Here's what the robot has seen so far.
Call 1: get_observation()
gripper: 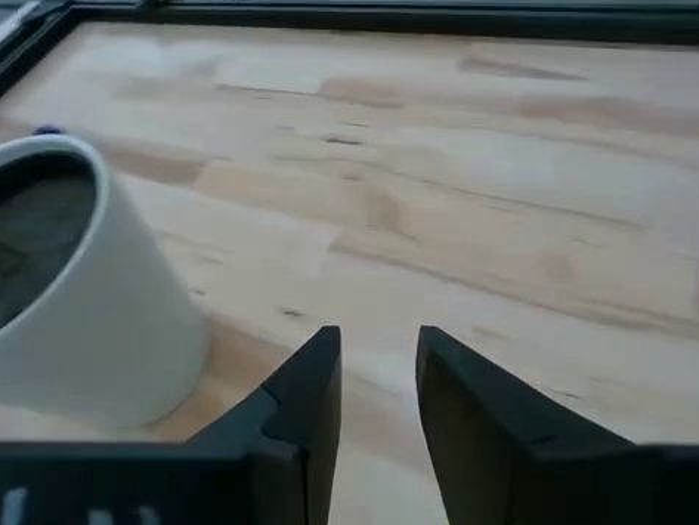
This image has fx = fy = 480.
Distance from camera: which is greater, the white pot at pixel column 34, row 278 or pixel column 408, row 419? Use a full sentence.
Looking at the white pot at pixel column 34, row 278 and pixel column 408, row 419, the one further back is pixel column 408, row 419.
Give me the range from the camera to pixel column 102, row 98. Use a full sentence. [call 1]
The estimated depth of pixel column 102, row 98 from the camera is 52.9 cm.
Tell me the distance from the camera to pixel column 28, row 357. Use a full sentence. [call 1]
The estimated depth of pixel column 28, row 357 from the camera is 18.6 cm.
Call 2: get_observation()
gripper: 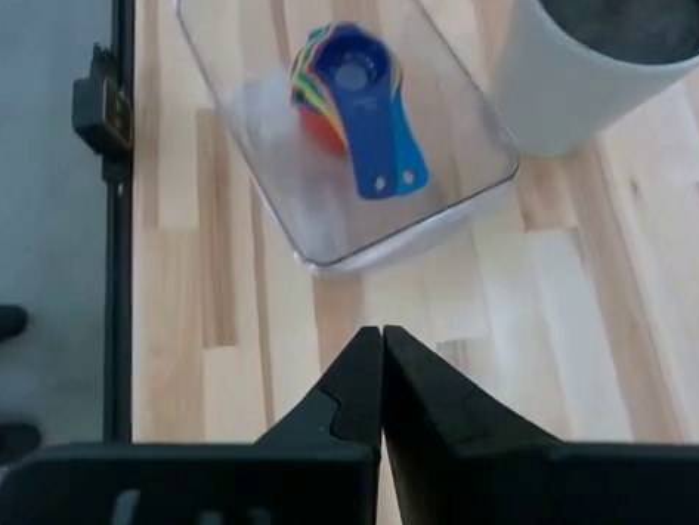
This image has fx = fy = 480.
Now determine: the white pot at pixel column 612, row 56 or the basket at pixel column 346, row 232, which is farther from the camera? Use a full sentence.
Out of the white pot at pixel column 612, row 56 and the basket at pixel column 346, row 232, the one further from the camera is the basket.
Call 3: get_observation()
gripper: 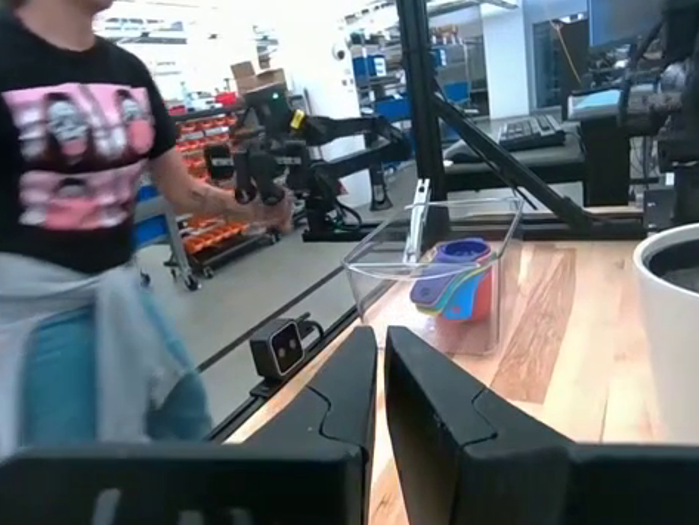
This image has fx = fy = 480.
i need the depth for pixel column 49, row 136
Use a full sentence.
The distance from the camera to pixel column 49, row 136 is 80.1 cm.
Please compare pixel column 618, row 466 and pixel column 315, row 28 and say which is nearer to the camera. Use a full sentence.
Between pixel column 618, row 466 and pixel column 315, row 28, the one closer to the camera is pixel column 618, row 466.
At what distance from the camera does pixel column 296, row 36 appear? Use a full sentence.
From where the picture was taken, pixel column 296, row 36 is about 420.2 cm away.
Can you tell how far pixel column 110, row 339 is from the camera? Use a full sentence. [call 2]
Measured from the camera, pixel column 110, row 339 is 35.6 cm away.
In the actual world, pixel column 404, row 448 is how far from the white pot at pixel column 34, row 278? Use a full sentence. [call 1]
Measured point to point, pixel column 404, row 448 and the white pot at pixel column 34, row 278 are 19.7 cm apart.
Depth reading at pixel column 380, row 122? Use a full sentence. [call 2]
The camera's distance to pixel column 380, row 122 comes out to 33.6 cm.
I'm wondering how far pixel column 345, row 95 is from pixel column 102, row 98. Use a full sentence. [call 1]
As the crow flies, pixel column 102, row 98 to pixel column 345, row 95 is 29.2 cm.
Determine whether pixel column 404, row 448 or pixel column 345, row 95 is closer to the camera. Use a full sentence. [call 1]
In the comparison between pixel column 404, row 448 and pixel column 345, row 95, the closer to the camera is pixel column 404, row 448.
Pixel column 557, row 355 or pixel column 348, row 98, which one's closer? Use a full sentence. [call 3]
When pixel column 348, row 98 and pixel column 557, row 355 are compared by distance to the camera, the closer is pixel column 557, row 355.
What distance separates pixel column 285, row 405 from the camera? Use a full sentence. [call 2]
Pixel column 285, row 405 is at a depth of 34.8 cm.
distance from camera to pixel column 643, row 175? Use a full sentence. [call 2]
The camera sees pixel column 643, row 175 at a depth of 41.3 cm.
